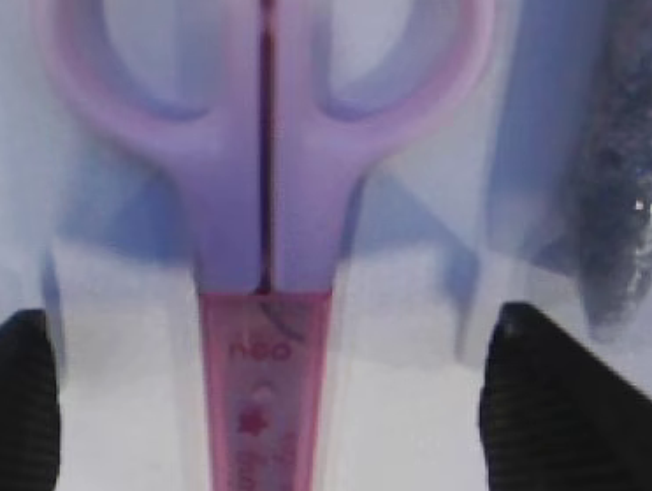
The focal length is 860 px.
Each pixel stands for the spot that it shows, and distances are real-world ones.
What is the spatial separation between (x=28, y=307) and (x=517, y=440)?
68mm

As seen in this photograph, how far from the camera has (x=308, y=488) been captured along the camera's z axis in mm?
141

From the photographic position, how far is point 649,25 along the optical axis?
9.4 cm

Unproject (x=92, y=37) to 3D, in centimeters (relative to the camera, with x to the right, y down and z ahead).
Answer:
(-2.8, -2.5, 10.0)

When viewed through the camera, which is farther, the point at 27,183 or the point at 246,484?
the point at 246,484

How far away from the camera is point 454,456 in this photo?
145 millimetres

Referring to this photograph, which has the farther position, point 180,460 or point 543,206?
point 180,460

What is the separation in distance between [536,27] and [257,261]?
4.6 centimetres

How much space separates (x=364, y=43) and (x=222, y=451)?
65mm

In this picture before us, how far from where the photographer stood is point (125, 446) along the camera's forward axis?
0.139m

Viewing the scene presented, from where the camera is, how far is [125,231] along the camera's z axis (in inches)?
4.58

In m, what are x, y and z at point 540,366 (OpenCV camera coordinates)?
(0.024, 0.013, 0.102)

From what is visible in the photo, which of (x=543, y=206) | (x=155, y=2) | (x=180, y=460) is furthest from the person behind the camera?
(x=180, y=460)

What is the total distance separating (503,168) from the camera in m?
0.115

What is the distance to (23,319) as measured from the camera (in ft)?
0.366

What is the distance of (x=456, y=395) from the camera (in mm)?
137

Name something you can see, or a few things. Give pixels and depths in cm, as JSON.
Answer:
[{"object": "pink scissors", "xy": [266, 219], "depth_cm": 11.1}]

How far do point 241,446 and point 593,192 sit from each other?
62mm
